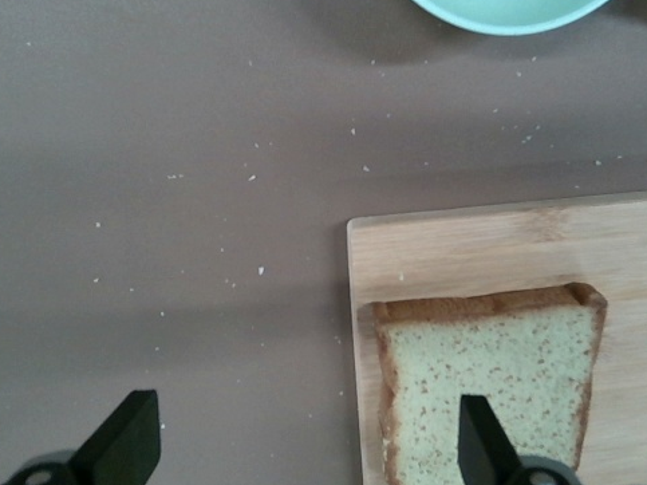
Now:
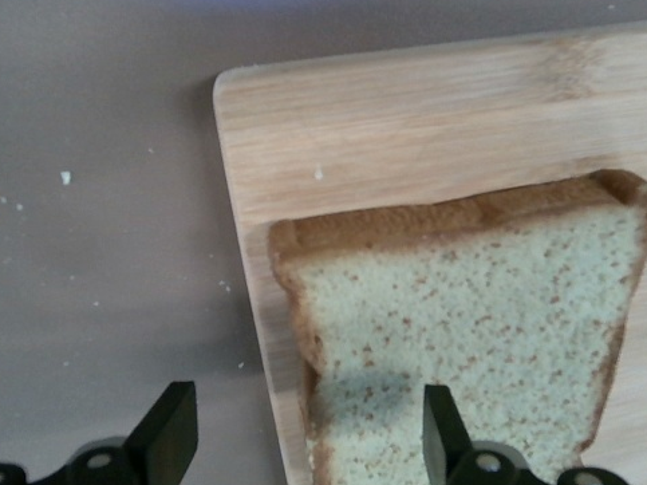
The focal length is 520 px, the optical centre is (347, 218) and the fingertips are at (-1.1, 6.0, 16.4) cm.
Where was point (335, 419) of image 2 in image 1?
[402, 426]
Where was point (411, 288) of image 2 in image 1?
[451, 346]
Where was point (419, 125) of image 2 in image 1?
[459, 253]
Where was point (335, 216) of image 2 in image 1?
[409, 301]
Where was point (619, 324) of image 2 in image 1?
[586, 382]
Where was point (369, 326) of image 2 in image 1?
[425, 367]
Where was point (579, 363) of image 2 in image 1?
[561, 407]
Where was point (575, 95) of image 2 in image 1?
[552, 239]
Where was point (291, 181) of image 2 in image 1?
[386, 280]
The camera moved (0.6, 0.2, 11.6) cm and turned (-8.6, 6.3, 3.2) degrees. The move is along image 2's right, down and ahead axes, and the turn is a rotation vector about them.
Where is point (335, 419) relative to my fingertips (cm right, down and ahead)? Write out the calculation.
Same point in image 1: (402, 426)
Lens distortion: small
With the camera's turn undone = (402, 426) rotated by (8.6, -6.3, -3.2) degrees = (352, 337)
Parallax in y = 337 - 419 = -82 px
Pixels from centre = 337 - 218 = 119 px
Depth = (focal length * move down - pixels from centre * move ahead) / parallax = (520 * 0.2 - 119 * 11.6) / (-82) = (104 - 1380.4) / (-82) = -1276.4 / (-82) = 15.6 cm
Right of the camera = (x - centre x) * depth / focal length = (335 - 347) * 15.6 / 520 = -0.4 cm
Down from the camera = (y - centre y) * depth / focal length = (419 - 218) * 15.6 / 520 = 6.0 cm
Offset = (right, down, depth) - fingertips = (-0.4, 6.0, 15.6) - (-1.1, 6.0, 16.4) = (0.7, 0.0, -0.8) cm
Between the fingers? yes
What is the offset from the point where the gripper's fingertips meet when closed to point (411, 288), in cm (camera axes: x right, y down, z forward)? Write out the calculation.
Same point in image 1: (451, 346)
Lens distortion: small
With the camera's turn undone = (451, 346) rotated by (8.6, -6.3, -3.2) degrees = (395, 260)
Parallax in y = 260 - 288 = -28 px
Pixels from centre = 260 - 218 = 42 px
Depth = (focal length * move down - pixels from centre * move ahead) / parallax = (520 * 0.2 - 42 * 11.6) / (-28) = (104 - 487.2) / (-28) = -383.2 / (-28) = 13.7 cm
Right of the camera = (x - centre x) * depth / focal length = (411 - 347) * 13.7 / 520 = 1.7 cm
Down from the camera = (y - centre y) * depth / focal length = (288 - 218) * 13.7 / 520 = 1.8 cm
Offset = (right, down, depth) - fingertips = (1.7, 1.8, 13.7) - (-1.1, 6.0, 16.4) = (2.8, -4.2, -2.7) cm
Between the fingers? no
